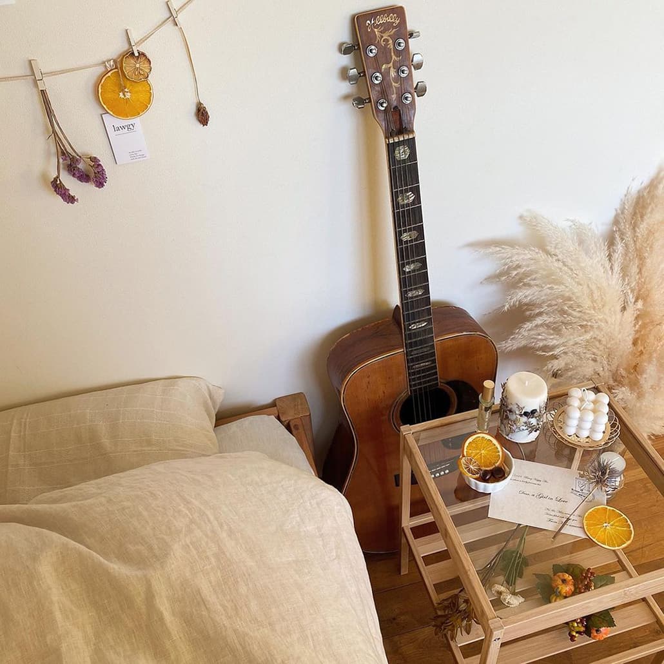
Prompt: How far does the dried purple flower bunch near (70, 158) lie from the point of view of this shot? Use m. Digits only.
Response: 1.4

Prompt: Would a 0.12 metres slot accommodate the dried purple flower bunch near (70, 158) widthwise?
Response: Yes

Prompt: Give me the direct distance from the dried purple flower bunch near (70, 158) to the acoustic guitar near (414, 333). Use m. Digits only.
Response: 0.6

